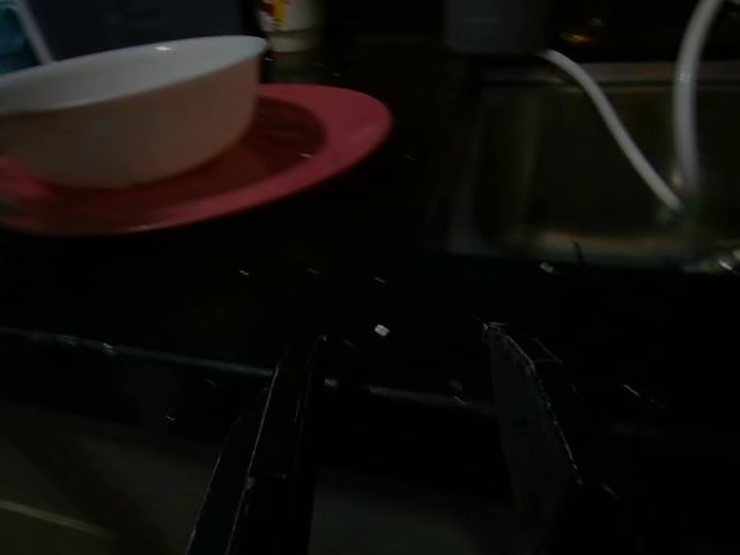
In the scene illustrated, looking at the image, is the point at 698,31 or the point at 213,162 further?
the point at 698,31

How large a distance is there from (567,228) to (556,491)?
51.1 cm

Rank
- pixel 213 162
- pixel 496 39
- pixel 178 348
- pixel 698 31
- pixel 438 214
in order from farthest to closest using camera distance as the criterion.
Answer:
pixel 496 39, pixel 698 31, pixel 213 162, pixel 438 214, pixel 178 348

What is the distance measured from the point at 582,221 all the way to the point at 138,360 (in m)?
0.494

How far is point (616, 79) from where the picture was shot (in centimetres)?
46.3

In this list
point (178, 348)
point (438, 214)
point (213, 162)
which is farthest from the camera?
point (213, 162)

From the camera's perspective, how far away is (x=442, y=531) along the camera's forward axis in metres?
0.204

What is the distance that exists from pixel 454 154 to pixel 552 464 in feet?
0.775

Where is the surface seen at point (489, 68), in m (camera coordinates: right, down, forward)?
(0.125, -0.203, 0.481)

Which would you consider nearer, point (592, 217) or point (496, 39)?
point (496, 39)

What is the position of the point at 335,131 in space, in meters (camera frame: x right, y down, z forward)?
(-0.018, -0.076, 0.264)

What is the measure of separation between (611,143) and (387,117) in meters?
0.362

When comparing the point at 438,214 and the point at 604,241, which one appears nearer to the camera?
the point at 438,214

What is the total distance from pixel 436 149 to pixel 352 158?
0.076 m

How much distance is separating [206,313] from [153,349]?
0.086 feet

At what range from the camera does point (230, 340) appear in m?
0.131

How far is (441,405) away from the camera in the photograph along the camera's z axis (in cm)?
10.7

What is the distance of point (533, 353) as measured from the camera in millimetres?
84

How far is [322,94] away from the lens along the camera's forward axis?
30.6 centimetres

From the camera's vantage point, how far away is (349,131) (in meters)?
0.255

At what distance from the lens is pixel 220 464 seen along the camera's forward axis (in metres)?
0.064

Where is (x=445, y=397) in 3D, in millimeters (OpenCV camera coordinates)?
(22, 38, 134)

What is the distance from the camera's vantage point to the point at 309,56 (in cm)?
53.8
